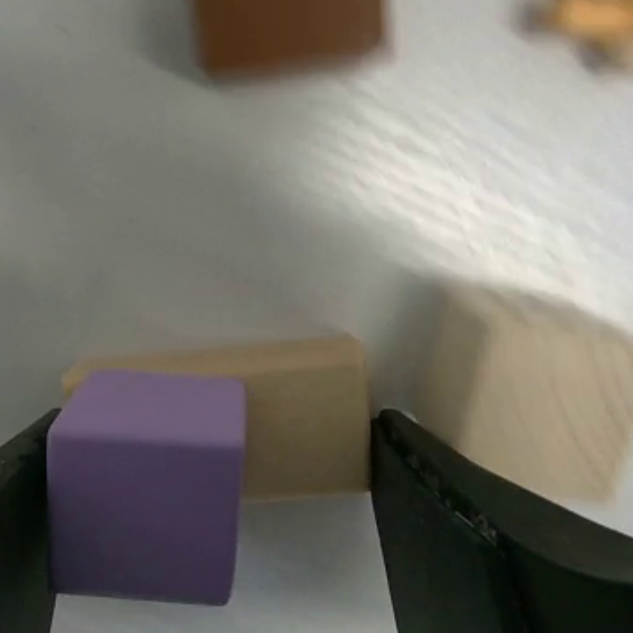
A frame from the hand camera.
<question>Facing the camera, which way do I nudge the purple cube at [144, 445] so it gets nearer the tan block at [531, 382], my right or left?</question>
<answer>left</answer>
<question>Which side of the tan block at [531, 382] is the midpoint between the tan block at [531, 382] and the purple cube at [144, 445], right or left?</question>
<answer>left</answer>
